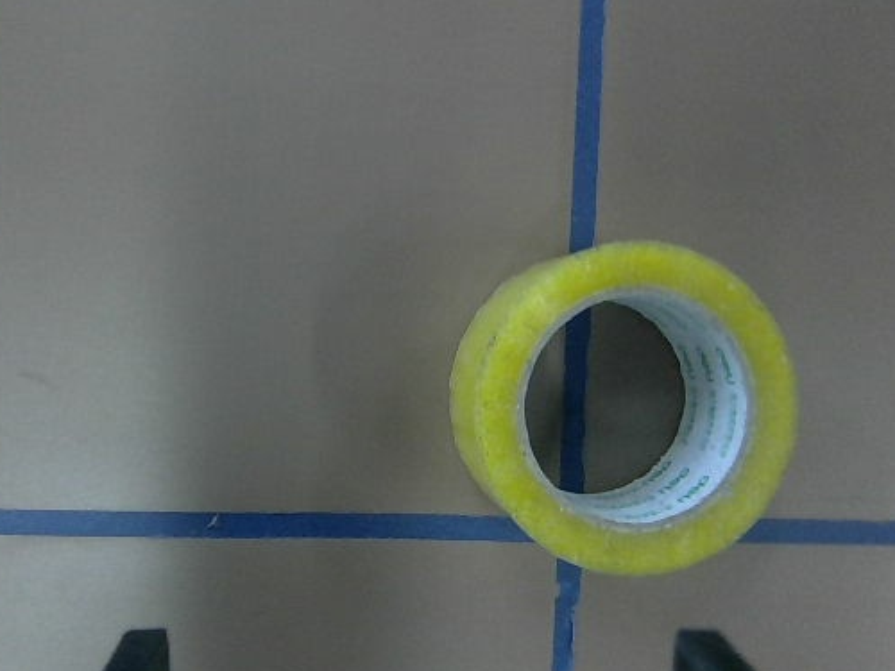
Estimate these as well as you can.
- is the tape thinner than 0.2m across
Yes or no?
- yes
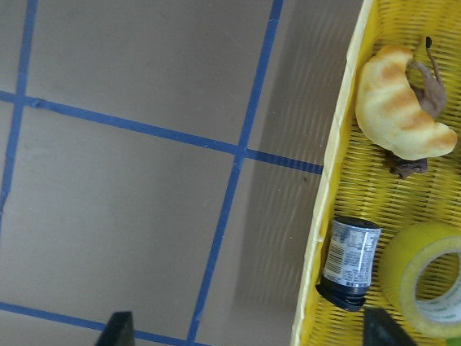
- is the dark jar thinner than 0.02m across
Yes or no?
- no
